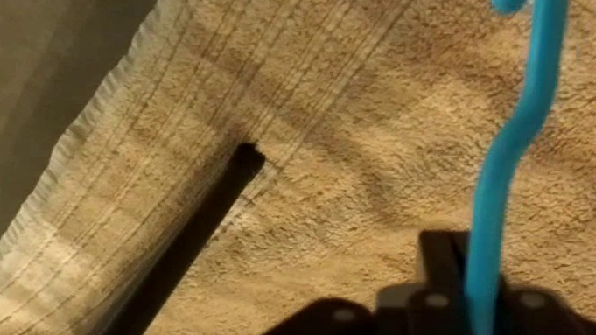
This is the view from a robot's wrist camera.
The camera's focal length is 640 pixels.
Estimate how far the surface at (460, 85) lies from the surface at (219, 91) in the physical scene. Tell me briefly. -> Approximately 12.1 cm.
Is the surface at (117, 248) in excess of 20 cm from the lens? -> Yes.
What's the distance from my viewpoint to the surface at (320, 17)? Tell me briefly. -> Close to 28.6 cm.
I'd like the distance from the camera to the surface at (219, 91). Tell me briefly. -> 33.0 cm.
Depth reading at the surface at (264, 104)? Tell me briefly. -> About 32.5 cm.
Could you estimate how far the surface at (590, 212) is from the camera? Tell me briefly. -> I'd estimate 29.6 cm.
